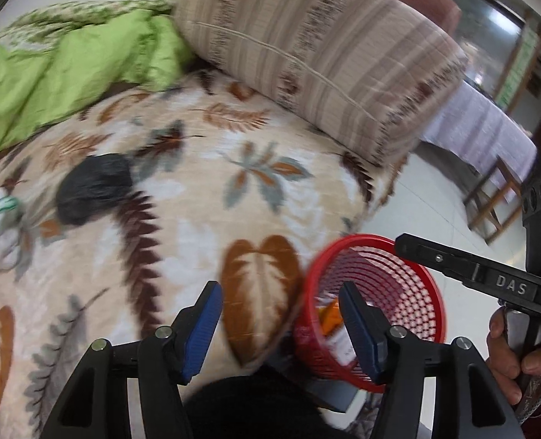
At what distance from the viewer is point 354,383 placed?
0.566 feet

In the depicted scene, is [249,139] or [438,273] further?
[438,273]

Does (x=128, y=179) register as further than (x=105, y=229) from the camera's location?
Yes

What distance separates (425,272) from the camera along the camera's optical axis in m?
0.279

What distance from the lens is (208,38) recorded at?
0.492 m

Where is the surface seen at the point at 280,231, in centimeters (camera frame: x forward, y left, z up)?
(29.0, -1.2, -1.5)

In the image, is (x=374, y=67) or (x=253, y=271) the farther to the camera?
(x=374, y=67)

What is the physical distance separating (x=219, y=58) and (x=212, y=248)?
568 mm

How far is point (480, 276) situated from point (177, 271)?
256 millimetres

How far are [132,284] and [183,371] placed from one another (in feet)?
0.590

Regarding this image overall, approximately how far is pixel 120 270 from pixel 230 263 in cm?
12.1

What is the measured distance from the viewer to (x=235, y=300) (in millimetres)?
226

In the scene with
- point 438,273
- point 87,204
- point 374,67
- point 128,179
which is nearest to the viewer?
point 87,204

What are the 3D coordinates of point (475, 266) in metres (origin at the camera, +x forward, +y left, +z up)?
(0.102, -0.126, -0.029)

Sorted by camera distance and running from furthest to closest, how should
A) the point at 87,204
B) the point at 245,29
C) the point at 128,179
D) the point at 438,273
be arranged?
the point at 438,273 > the point at 245,29 > the point at 128,179 > the point at 87,204

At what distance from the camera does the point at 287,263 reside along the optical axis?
0.269m

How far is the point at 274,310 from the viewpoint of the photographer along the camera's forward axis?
0.239 m

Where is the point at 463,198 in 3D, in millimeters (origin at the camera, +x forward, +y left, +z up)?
(1367, -1485, 177)

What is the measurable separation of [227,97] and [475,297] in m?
1.340

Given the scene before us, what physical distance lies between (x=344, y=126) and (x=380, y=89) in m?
0.109

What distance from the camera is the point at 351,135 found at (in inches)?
16.49

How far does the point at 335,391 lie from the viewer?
308 mm

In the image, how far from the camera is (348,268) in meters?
0.329
